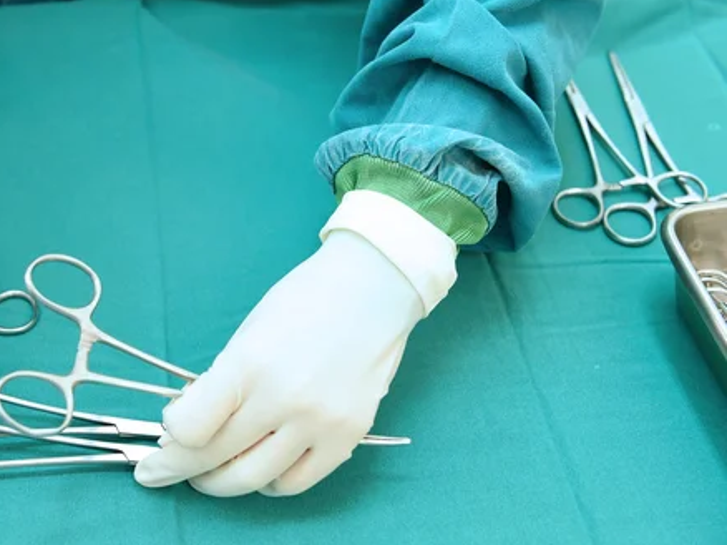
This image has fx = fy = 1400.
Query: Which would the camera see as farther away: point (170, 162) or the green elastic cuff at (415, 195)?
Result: Point (170, 162).
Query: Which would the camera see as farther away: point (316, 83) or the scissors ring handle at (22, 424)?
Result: Point (316, 83).
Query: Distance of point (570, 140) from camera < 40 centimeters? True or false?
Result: False.
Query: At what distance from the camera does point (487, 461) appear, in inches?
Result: Approximately 28.7 inches.
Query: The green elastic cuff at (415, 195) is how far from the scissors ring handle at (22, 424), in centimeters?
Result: Approximately 23.2 centimeters.
